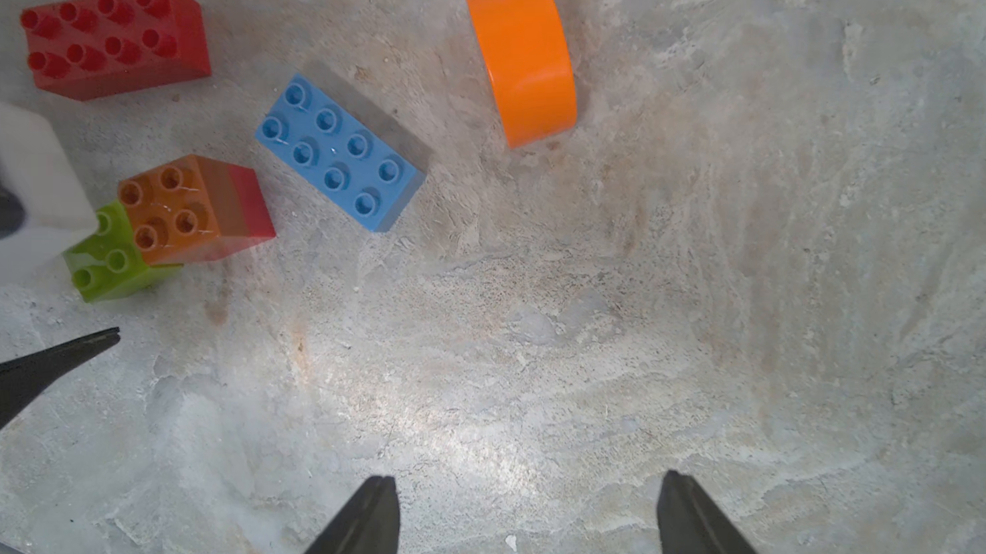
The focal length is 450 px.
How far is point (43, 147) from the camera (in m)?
0.11
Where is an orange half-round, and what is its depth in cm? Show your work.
Position in the image: (512, 5)
Endpoints: (487, 68), (566, 45)
Apparent span = sqrt((566 - 487)**2 + (68 - 45)**2) = 82 px
Physical span ~ 3.1 cm
Depth = focal length * physical span / apparent span = 450 * 3.1 / 82 = 17.0 cm
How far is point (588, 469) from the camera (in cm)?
21.0
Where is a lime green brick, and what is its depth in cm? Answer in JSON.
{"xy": [110, 270], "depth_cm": 19.1}
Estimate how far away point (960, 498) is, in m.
0.21
